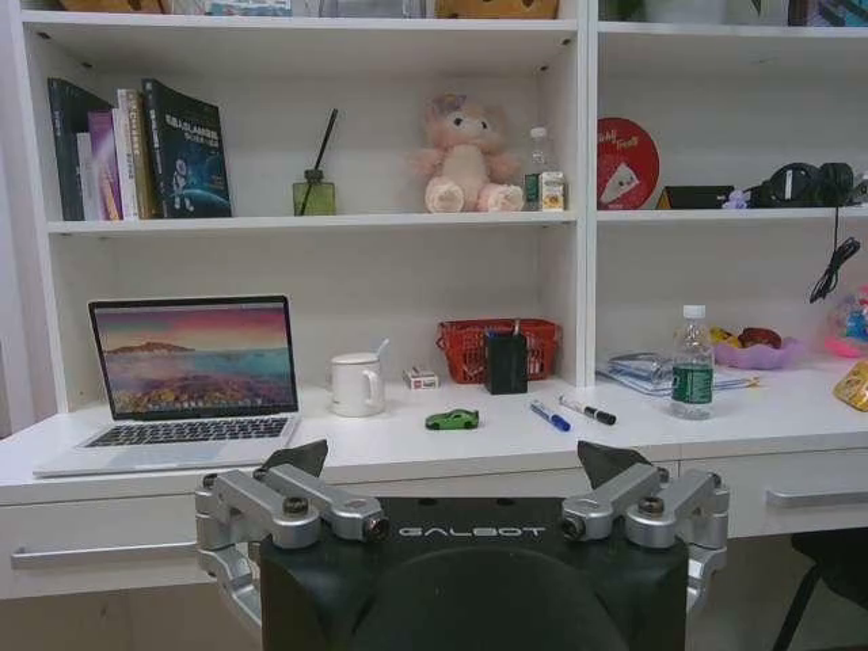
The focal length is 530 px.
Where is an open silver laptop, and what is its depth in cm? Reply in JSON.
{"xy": [194, 358], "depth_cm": 84.0}
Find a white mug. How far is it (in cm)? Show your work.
Location: (356, 384)
Endpoints: (360, 353), (360, 417)
Span in the image = 417 − 353 = 64 px
Real span ≈ 10.7 cm
Distance = focal length × real span ÷ span in the image = 530 × 10.7 ÷ 64 = 88.6 cm
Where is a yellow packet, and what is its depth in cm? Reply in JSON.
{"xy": [855, 387], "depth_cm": 88.0}
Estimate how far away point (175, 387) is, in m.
0.85
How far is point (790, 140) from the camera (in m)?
1.28
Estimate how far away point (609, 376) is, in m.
1.09
